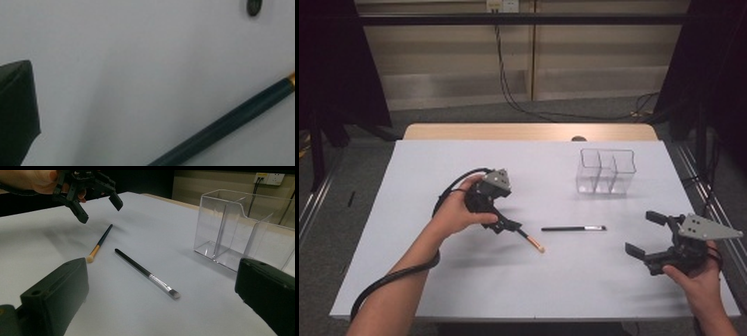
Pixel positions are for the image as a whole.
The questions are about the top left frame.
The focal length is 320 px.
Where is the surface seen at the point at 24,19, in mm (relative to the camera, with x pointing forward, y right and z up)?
(160, -61, 32)

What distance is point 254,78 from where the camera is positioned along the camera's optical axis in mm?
149

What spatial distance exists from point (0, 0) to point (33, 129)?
0.335 ft

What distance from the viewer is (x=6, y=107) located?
0.251ft

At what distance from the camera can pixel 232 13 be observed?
161 millimetres

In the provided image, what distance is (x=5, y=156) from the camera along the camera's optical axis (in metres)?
0.078

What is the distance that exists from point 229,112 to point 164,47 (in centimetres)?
4.3

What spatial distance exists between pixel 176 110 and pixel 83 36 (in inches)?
2.28

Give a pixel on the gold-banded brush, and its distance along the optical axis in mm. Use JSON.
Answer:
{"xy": [232, 125], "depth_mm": 137}

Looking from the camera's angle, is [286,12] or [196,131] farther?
[286,12]

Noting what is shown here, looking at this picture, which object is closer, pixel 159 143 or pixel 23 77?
pixel 23 77

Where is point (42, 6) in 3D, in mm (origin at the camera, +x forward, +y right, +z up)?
(162, -54, 39)

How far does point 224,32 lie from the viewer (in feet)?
0.515

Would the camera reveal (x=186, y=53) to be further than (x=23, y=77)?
Yes

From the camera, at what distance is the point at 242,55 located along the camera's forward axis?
15.3 centimetres

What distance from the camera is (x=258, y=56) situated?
15.3 centimetres

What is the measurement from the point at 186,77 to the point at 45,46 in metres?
0.069

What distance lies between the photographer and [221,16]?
0.524 feet
